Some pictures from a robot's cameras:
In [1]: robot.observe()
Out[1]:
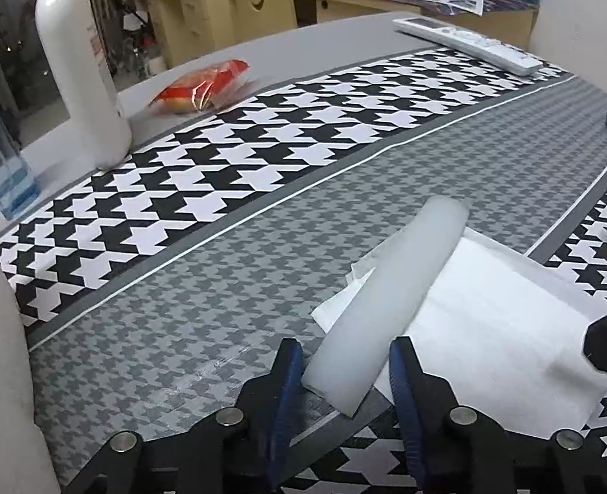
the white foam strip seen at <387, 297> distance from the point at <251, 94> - 22 cm
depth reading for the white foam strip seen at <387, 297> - 13 cm
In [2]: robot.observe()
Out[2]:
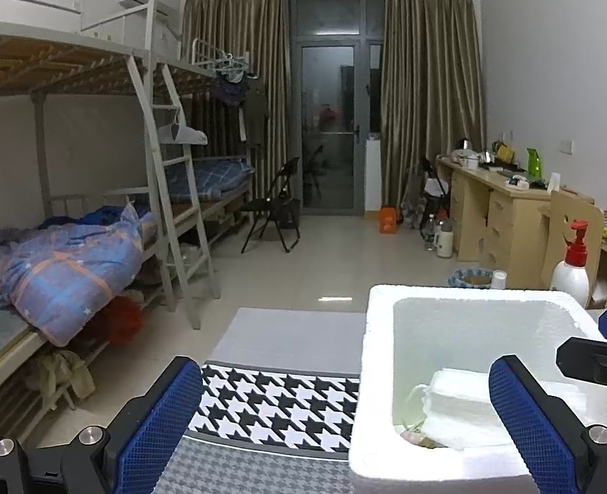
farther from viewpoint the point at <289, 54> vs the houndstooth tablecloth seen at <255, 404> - The point at <289, 54>
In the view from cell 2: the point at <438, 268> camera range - 251 cm
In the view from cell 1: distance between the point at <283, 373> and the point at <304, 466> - 4 cm
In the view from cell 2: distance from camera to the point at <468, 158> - 255 cm
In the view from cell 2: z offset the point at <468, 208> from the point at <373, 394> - 222 cm
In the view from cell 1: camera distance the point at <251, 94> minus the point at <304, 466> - 18 cm
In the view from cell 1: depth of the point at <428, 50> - 34 cm
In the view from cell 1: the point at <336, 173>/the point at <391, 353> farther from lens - The point at <336, 173>
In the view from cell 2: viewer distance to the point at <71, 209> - 208 cm
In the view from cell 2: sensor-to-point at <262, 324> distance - 53 cm
